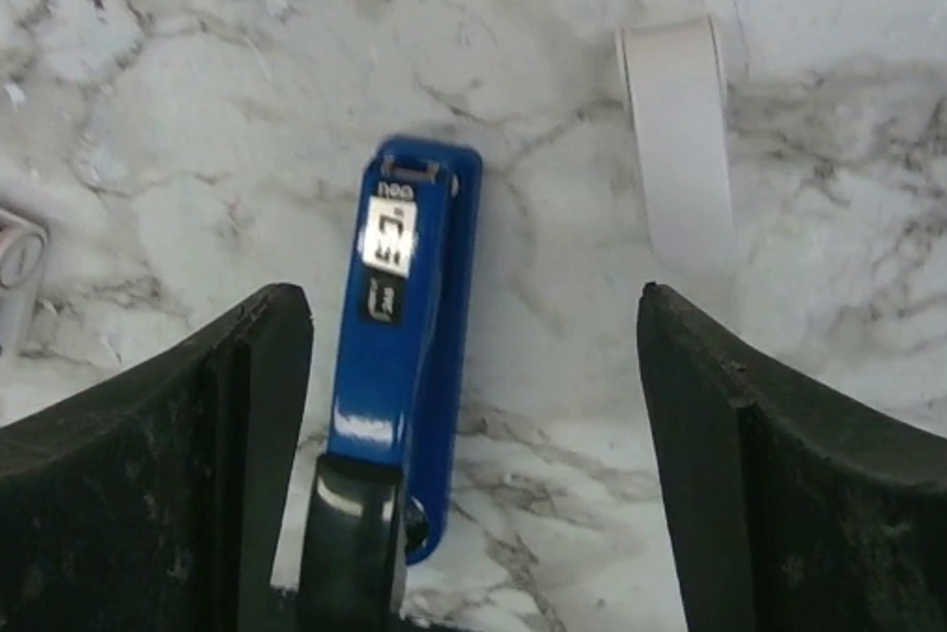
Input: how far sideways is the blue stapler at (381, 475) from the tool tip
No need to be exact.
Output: Left: 3 cm
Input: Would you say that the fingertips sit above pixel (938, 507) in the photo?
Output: Yes
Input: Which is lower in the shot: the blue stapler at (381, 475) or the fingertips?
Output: The blue stapler at (381, 475)
